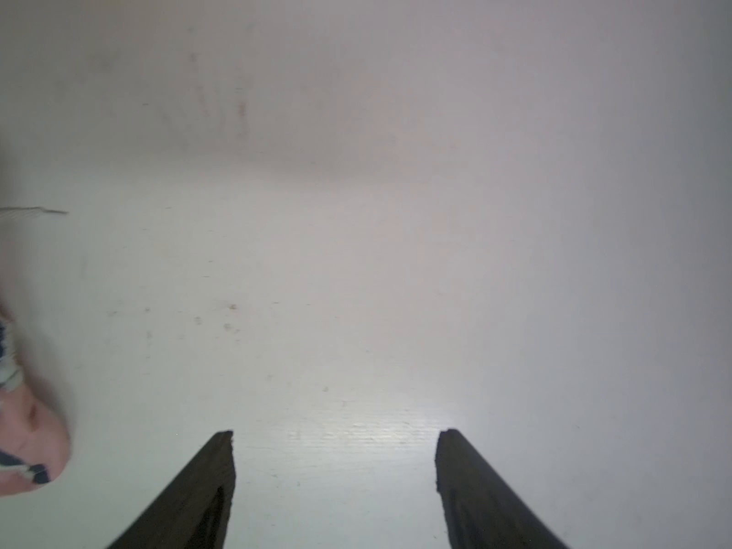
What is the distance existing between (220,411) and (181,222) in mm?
140

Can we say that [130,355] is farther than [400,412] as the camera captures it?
No

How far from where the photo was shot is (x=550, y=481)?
0.312 meters

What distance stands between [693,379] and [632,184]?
0.202 meters

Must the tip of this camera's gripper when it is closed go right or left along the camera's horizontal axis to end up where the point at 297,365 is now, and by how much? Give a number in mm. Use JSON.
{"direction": "left", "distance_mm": 49}

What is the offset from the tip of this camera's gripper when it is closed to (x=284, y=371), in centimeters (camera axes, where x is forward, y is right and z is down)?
(14.9, -5.9, 2.4)

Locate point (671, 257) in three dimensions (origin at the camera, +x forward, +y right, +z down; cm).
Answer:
(33.2, 30.1, -1.6)

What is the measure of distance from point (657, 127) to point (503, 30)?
179 mm

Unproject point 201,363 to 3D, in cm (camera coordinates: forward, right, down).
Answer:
(22.8, -12.8, 6.5)

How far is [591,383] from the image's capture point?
1.040 ft

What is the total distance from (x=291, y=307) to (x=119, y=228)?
5.40 inches

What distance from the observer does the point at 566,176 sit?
0.977ft

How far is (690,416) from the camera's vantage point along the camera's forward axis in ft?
1.147

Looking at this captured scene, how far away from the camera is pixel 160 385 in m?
0.222

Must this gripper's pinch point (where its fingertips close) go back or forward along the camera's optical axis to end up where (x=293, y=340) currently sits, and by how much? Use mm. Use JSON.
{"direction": "forward", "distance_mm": 149}

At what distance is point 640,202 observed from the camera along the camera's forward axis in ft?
1.047

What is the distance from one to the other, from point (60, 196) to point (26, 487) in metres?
0.194

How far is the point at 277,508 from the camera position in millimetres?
249

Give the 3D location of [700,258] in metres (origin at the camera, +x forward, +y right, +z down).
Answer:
(0.341, 0.336, -0.016)

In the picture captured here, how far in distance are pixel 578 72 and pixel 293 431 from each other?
391mm

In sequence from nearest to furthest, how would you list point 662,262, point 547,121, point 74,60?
point 74,60
point 547,121
point 662,262

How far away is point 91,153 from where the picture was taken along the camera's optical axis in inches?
8.07

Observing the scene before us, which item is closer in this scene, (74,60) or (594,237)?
(74,60)

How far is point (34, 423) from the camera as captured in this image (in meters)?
0.186

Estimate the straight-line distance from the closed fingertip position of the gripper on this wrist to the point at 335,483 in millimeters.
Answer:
202

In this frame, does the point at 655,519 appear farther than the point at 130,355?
Yes

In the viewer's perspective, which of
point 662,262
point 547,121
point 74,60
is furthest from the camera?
point 662,262
